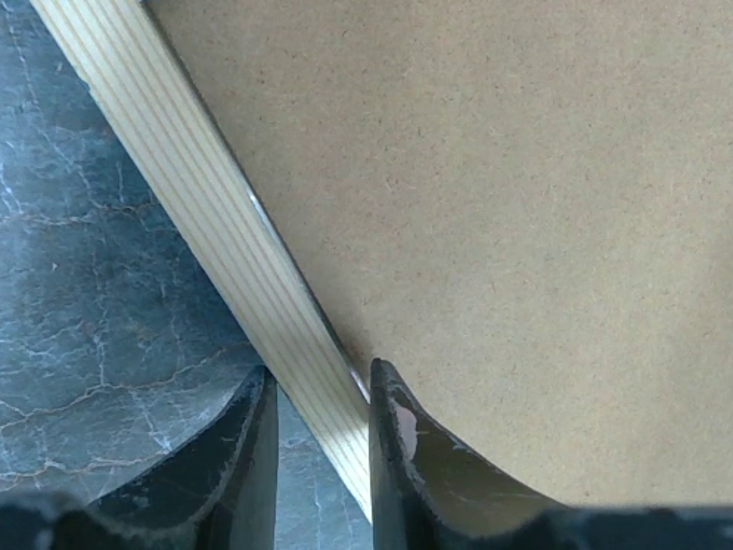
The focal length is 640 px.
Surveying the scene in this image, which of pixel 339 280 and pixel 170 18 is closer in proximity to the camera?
pixel 170 18

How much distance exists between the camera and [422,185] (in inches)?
5.88

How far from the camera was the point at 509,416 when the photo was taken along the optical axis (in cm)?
18.1

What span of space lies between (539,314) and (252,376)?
82 millimetres

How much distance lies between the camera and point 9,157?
119mm

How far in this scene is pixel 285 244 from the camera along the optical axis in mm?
142

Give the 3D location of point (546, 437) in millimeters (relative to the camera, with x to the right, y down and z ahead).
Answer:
(52, 48, 188)

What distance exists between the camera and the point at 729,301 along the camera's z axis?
19.7 centimetres

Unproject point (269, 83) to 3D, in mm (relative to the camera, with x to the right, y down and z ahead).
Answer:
(-20, -39, 131)

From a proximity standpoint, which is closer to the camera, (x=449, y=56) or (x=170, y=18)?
(x=170, y=18)

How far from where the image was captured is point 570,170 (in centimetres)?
16.2

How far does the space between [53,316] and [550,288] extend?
122 millimetres

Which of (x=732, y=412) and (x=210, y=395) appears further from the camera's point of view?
(x=732, y=412)

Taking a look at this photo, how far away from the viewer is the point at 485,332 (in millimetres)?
169

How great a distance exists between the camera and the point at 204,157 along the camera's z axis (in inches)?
4.77

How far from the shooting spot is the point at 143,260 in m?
0.134

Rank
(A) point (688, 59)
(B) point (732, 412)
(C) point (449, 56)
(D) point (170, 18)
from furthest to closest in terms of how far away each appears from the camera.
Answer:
(B) point (732, 412)
(A) point (688, 59)
(C) point (449, 56)
(D) point (170, 18)

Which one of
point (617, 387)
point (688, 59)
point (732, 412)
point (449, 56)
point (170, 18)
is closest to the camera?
point (170, 18)

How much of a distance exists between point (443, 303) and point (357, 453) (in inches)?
1.69

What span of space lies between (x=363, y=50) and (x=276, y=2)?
0.80 inches

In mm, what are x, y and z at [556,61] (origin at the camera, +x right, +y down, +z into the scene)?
(44, -49, 151)

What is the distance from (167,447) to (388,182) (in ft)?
0.268

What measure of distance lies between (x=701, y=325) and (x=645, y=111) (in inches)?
2.80
